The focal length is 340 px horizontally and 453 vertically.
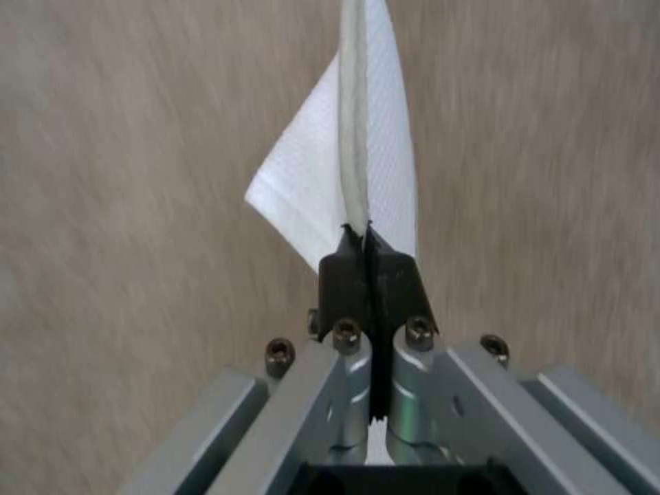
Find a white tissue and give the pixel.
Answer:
[337, 171]

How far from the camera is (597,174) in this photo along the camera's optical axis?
0.923ft

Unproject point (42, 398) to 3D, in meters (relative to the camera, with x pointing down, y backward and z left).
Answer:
(0.092, -0.270, 0.235)

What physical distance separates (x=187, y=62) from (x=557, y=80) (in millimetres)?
355

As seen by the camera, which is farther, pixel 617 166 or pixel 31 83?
pixel 31 83

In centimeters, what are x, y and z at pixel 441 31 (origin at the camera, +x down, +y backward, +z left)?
(-15.8, -32.4, -10.7)

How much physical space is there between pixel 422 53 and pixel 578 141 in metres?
0.149

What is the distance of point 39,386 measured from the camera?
27.2cm

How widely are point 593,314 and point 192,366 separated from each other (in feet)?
1.038

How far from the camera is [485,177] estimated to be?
0.288 meters

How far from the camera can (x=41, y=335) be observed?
281 mm

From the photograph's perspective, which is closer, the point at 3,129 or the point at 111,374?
the point at 111,374

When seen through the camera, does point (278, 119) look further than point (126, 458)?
Yes

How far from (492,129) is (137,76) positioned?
0.345m

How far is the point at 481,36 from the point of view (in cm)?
32.0

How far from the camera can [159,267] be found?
11.35 inches

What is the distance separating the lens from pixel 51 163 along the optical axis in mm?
319

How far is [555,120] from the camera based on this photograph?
295mm
